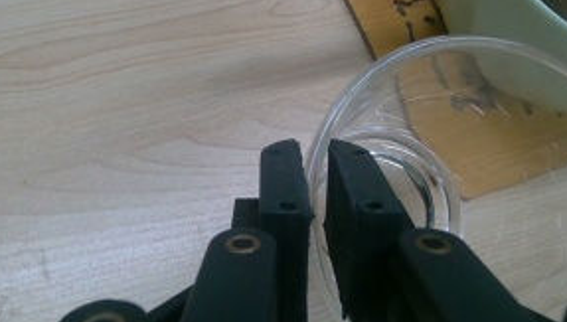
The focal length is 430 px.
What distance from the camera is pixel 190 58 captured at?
0.185 m

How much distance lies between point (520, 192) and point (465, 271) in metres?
0.146

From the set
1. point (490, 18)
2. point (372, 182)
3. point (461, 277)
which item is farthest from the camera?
point (490, 18)

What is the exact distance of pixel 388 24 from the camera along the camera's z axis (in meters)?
0.206

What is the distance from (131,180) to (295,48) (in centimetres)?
9.3

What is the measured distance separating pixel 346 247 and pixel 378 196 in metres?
0.012

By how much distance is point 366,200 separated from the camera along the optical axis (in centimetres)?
8.2

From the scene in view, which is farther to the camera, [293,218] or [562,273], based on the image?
[562,273]

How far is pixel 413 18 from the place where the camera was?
0.210 meters

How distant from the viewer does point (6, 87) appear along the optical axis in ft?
0.549

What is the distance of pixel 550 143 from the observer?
19.8cm

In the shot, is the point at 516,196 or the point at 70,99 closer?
the point at 70,99

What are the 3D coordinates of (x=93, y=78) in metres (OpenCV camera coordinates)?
(-0.079, -0.035, 0.175)

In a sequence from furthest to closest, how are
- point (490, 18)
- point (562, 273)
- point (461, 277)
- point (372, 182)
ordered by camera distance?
point (562, 273) → point (490, 18) → point (372, 182) → point (461, 277)

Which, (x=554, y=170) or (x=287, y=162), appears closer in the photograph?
(x=287, y=162)

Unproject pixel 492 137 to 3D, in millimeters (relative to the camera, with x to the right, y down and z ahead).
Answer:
(93, -11, 194)

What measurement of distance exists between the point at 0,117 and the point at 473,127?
19.8 centimetres

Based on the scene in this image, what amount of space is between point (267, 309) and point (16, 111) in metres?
0.153

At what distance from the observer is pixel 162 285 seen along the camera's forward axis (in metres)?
0.154

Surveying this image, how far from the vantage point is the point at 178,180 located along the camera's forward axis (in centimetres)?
16.7

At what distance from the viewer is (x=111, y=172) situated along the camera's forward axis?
0.537 ft

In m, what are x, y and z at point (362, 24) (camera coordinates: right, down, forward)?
(0.037, -0.065, 0.204)
